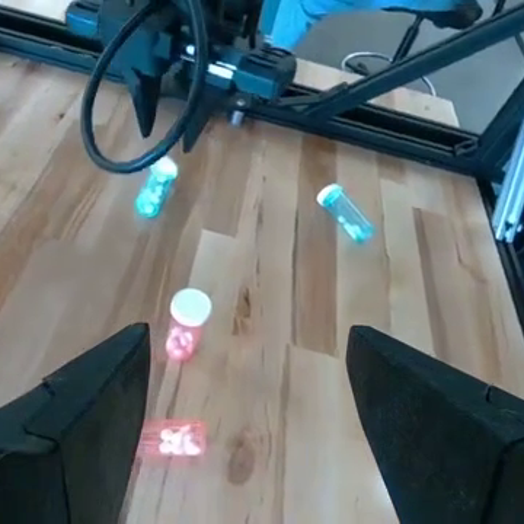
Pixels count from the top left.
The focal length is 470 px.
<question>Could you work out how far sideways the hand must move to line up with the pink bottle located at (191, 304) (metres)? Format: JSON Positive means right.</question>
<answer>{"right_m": -0.027}</answer>
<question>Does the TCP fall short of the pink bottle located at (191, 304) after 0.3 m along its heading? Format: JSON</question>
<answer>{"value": false}</answer>
